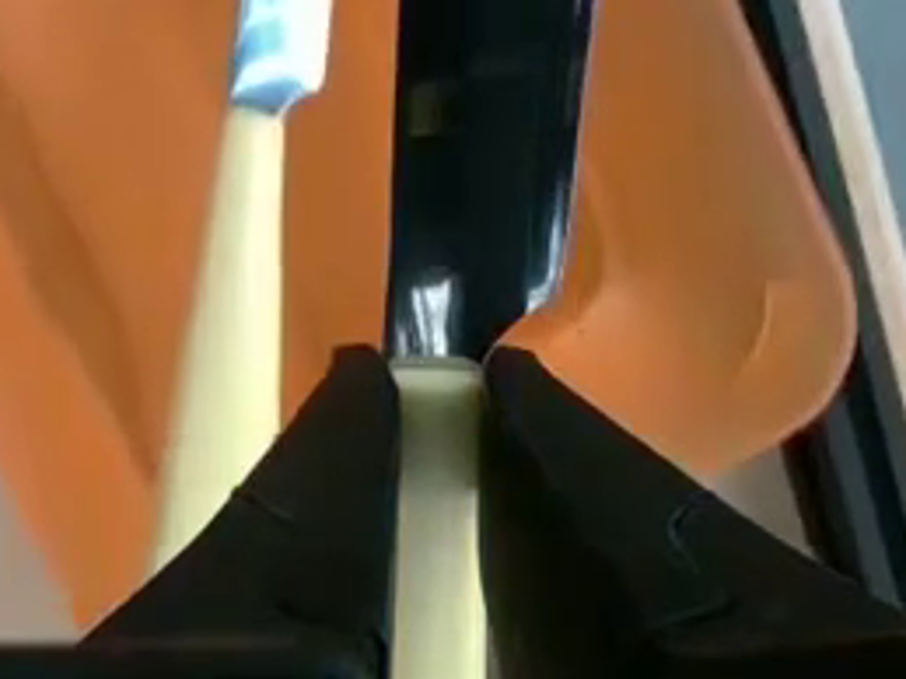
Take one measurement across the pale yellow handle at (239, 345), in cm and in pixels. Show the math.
True size ≈ 1.3 cm
Opposite edges: (188, 337), (278, 352)
Size in pixels = √((278 − 188)² + (352 − 337)²) = 91 px
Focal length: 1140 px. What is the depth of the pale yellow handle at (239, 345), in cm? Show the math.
Distance from the camera = focal length × true size ÷ size in pixels = 1140 × 1.3 ÷ 91 = 16.3 cm
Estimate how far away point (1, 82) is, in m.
0.216
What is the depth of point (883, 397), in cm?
24.3
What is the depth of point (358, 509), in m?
0.073
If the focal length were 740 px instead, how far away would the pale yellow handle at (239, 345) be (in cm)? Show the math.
Distance from the camera = focal length × true size ÷ size in pixels = 740 × 1.3 ÷ 91 = 10.6 cm
